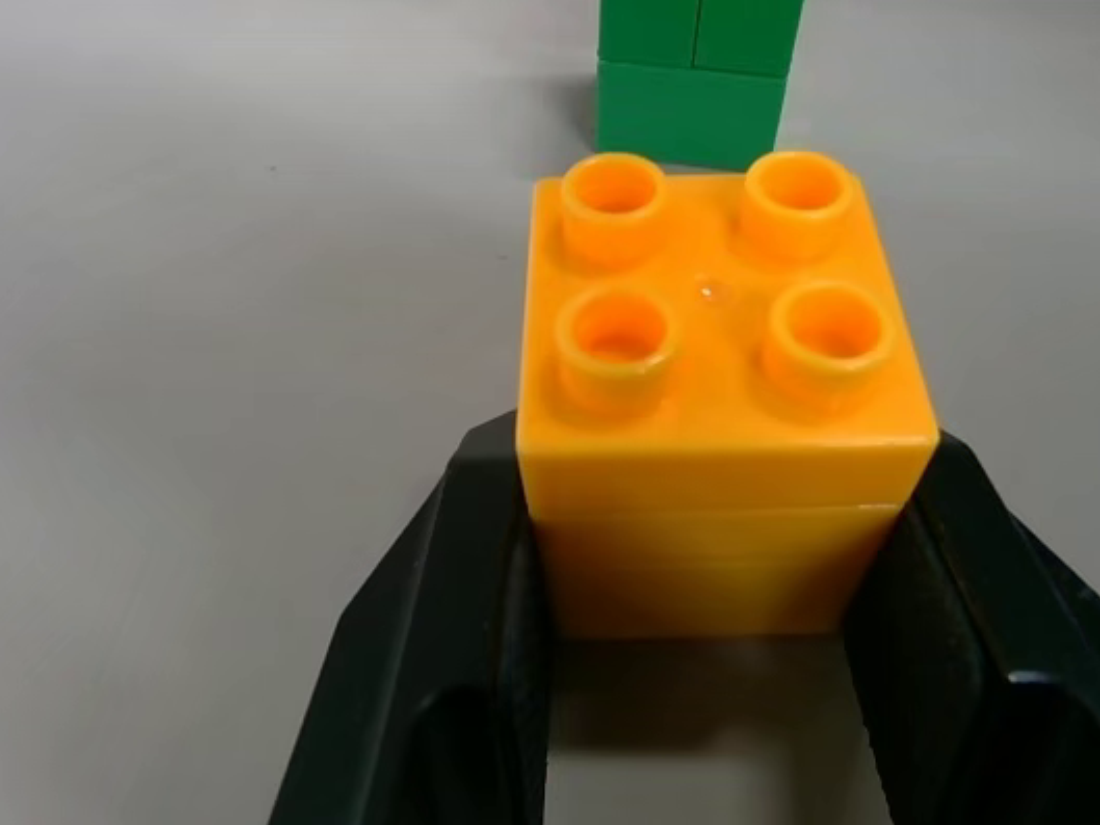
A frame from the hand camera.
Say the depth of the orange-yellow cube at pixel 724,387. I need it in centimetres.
Looking through the camera, the orange-yellow cube at pixel 724,387 is about 6.6 cm away.
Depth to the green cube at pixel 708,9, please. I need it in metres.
The green cube at pixel 708,9 has a depth from the camera of 0.123 m.
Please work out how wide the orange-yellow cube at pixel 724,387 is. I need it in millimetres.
A gripper closing on the orange-yellow cube at pixel 724,387 needs an opening of about 33 mm.
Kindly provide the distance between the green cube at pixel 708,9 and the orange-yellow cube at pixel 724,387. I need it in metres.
Measured in 3D, the distance from the green cube at pixel 708,9 to the orange-yellow cube at pixel 724,387 is 0.081 m.
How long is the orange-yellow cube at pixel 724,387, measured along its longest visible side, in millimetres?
The physical length of the orange-yellow cube at pixel 724,387 comes to roughly 47 mm.
